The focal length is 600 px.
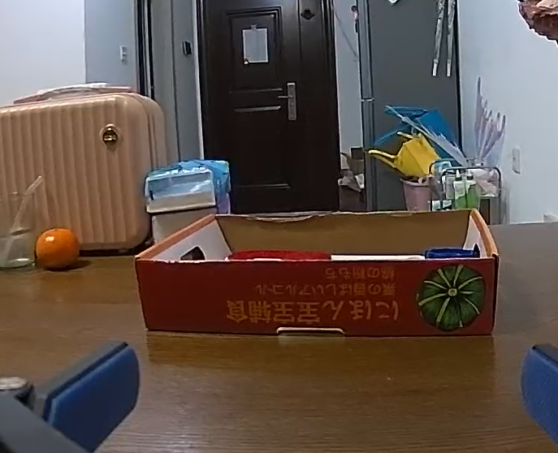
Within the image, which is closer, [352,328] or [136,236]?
[352,328]

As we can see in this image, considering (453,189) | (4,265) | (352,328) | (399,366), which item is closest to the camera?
(399,366)

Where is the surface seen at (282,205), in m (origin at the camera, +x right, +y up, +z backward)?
(0.027, 0.179, -5.261)

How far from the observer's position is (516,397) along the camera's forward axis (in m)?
0.38

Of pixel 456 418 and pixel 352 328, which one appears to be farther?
pixel 352 328

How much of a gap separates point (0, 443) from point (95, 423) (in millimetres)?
38

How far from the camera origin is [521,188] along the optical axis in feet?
6.71

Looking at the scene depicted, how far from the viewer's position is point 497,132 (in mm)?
2383

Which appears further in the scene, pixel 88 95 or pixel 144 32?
pixel 144 32

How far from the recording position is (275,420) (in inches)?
15.31

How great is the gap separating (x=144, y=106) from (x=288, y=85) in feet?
14.15

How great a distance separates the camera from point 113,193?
86.1cm

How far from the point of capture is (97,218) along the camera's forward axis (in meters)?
0.87

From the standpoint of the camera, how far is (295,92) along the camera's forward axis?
506.3 centimetres

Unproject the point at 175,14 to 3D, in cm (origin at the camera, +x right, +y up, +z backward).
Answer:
(-84.4, 166.6, -453.6)

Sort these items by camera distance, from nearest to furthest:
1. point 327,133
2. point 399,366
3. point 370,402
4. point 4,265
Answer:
point 370,402, point 399,366, point 4,265, point 327,133

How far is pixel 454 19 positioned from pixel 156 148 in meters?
2.71

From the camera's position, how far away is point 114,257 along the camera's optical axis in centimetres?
87.8

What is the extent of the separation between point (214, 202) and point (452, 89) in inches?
106.39

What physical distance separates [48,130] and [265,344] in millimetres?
530

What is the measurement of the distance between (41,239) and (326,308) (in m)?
0.48

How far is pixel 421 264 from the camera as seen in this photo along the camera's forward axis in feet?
1.61

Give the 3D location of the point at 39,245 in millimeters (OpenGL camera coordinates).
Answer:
(-339, -28, -808)
